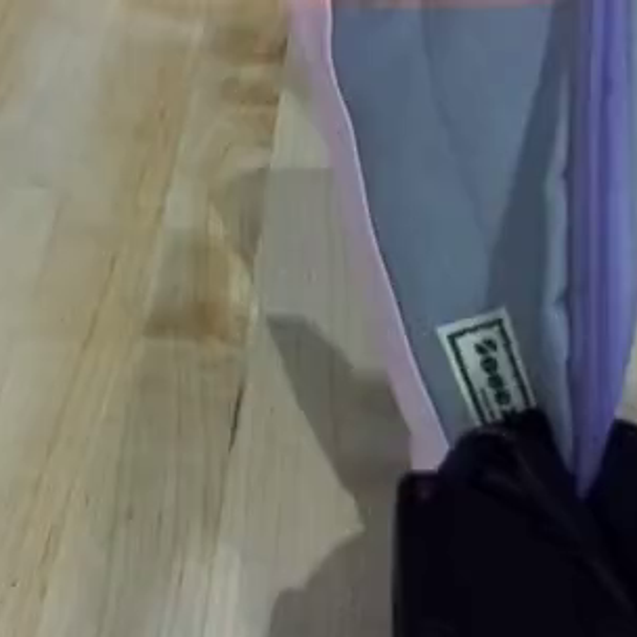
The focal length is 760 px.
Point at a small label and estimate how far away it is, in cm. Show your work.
Pixel: (487, 369)
Endpoints: (458, 377), (518, 358)
Size in pixels = sqrt((518 - 458)^2 + (377 - 358)^2) = 63 px
Physical size: about 1.4 cm
Depth = focal length * physical size / size in pixels = 760 * 1.4 / 63 = 16.9 cm
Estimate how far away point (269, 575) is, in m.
0.292
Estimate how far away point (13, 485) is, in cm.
28.8
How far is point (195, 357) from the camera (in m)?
0.329
